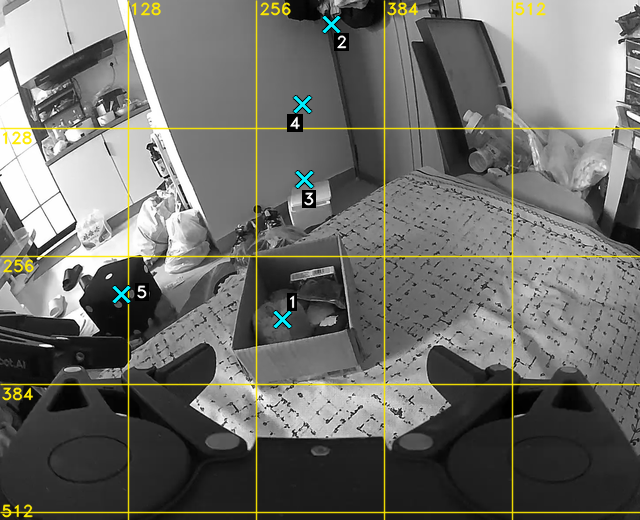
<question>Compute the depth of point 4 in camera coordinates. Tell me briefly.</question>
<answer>About 60.9 in from the camera.</answer>
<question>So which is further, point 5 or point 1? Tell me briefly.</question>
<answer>That would be point 5.</answer>
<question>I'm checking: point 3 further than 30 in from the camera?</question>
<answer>Yes</answer>
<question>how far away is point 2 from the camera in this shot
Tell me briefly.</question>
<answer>54.2 in.</answer>
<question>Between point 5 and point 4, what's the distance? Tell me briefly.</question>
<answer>Roughly 48.6 in in a straight line.</answer>
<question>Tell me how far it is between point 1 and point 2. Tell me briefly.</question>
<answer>The distance is about 62.8 in.</answer>
